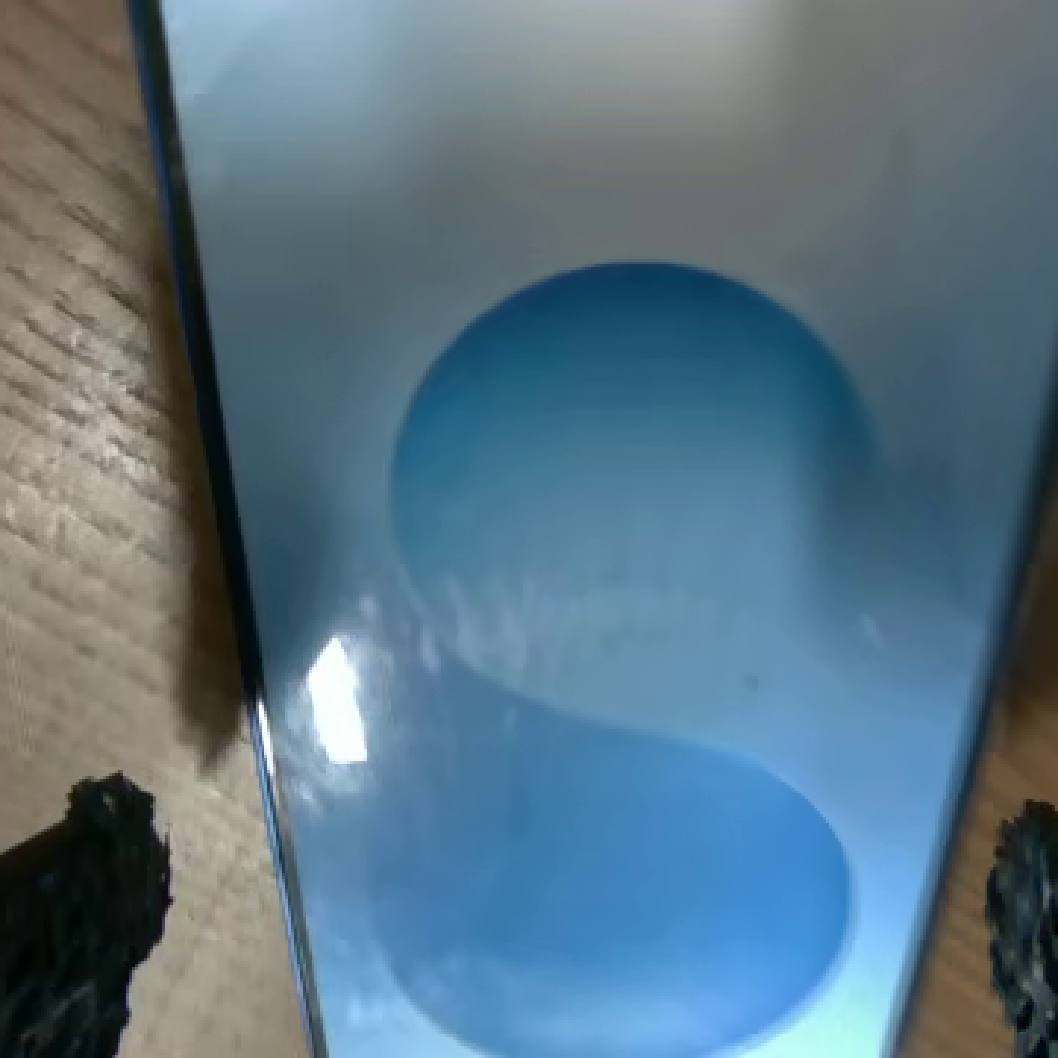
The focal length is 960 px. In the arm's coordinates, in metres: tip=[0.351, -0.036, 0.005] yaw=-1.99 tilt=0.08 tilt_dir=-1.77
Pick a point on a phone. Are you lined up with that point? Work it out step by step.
Phone: pixel (639, 260)
Spot straight below the gripper: (560, 776)
Error right in the picture ≈ 0.007 m
Error up in the picture ≈ 0.057 m
Picture right, in the arm's axes = (cos(yaw), sin(yaw)) = (cos(-1.99), sin(-1.99)) = (-0.407, -0.913)
Picture up, in the arm's axes = (-sin(yaw), cos(yaw)) = (0.913, -0.407)
Move = error right * picture right + error up * picture up = 0.007 * (-0.407, -0.913) + 0.057 * (0.913, -0.407) = (0.049, -0.030) m
Goal = tip + move = (0.351, -0.036) + (0.049, -0.030) = (0.400, -0.066) m
Distance to move = sqrt(0.049^2 + (-0.030)^2) = 0.057 m
Lined up (within 0.02 m)? 0.057 >= 0.02, so no
